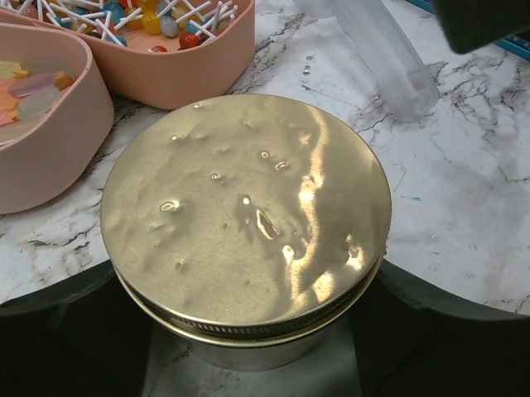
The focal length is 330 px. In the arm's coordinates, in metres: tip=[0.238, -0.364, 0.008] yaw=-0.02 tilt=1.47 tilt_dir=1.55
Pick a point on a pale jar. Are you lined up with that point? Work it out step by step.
Pale jar: pixel (248, 364)
Going straight down, the gripper lands at: (253, 243)
Gap right in the picture ≈ 0.000 m
Gap up in the picture ≈ -0.052 m
Picture right, in the arm's axes = (cos(yaw), sin(yaw)) = (cos(-0.02), sin(-0.02)) = (1.000, -0.020)
Picture up, in the arm's axes = (-sin(yaw), cos(yaw)) = (0.020, 1.000)
Move = gap right × picture right + gap up × picture up = 0.000 × (1.000, -0.020) + (-0.052) × (0.020, 1.000) = (-0.001, -0.052) m
Target = tip + move = (0.238, -0.364) + (-0.001, -0.052) = (0.237, -0.416) m
Length of the move = √((-0.001)² + (-0.052)²) = 0.052 m
Lined up (within 0.02 m)? 0.052 ≥ 0.02, so no
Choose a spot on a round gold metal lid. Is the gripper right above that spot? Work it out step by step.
Round gold metal lid: pixel (248, 215)
Going straight down, the gripper lands at: (253, 243)
Gap right in the picture ≈ 0.000 m
Gap up in the picture ≈ -0.024 m, after correcting for the viewing angle (in raw pixels, the point is above the landing spot)
Picture right, in the arm's axes = (cos(yaw), sin(yaw)) = (cos(-0.02), sin(-0.02)) = (1.000, -0.020)
Picture up, in the arm's axes = (-sin(yaw), cos(yaw)) = (0.020, 1.000)
Move = gap right × picture right + gap up × picture up = 0.000 × (1.000, -0.020) + (-0.024) × (0.020, 1.000) = (0.000, -0.024) m
Target = tip + move = (0.238, -0.364) + (0.000, -0.024) = (0.238, -0.388) m
Length of the move = √(0.000² + (-0.024)²) = 0.024 m
Lined up (within 0.02 m)? 0.024 ≥ 0.02, so no
